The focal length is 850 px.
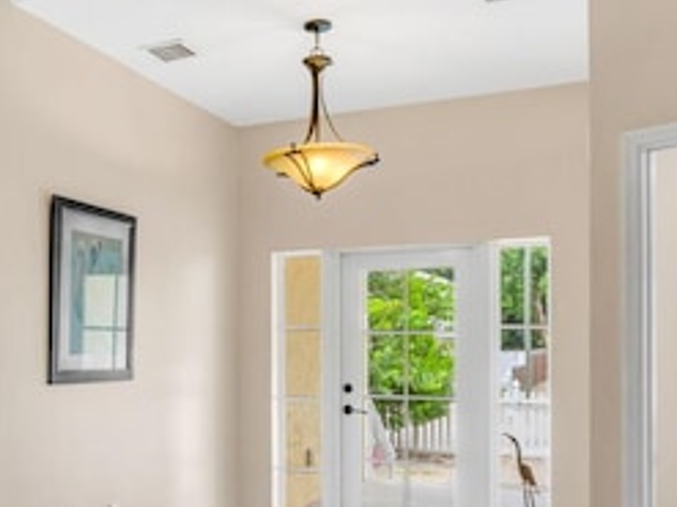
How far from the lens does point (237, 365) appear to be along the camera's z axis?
5841mm

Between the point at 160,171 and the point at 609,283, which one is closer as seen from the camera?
the point at 609,283

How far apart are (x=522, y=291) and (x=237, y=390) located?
6.35ft

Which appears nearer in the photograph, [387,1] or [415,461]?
[387,1]

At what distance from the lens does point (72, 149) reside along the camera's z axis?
4.14 meters

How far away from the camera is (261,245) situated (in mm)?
5933

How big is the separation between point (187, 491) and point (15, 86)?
105 inches

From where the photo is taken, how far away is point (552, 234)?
17.7ft

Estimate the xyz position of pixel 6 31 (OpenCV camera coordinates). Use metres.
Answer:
(-1.46, -0.98, 3.68)

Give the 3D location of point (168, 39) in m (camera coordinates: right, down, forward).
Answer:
(-0.87, -1.06, 4.35)

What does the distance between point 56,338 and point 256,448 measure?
232 cm

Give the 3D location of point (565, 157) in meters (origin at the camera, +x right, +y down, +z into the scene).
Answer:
(1.26, -0.52, 5.44)

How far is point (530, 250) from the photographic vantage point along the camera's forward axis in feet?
18.4

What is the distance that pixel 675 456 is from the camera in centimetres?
680

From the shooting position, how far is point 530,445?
18.3 feet

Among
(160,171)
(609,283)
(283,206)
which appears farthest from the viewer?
(283,206)

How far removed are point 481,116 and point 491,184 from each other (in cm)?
42

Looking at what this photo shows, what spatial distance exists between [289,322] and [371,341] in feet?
2.06

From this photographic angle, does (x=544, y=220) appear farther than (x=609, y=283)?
Yes

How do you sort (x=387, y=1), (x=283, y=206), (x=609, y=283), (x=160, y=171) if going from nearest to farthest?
(x=609, y=283) → (x=387, y=1) → (x=160, y=171) → (x=283, y=206)

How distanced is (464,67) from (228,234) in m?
1.83

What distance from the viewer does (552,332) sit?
5363 millimetres

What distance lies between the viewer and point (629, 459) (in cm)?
328
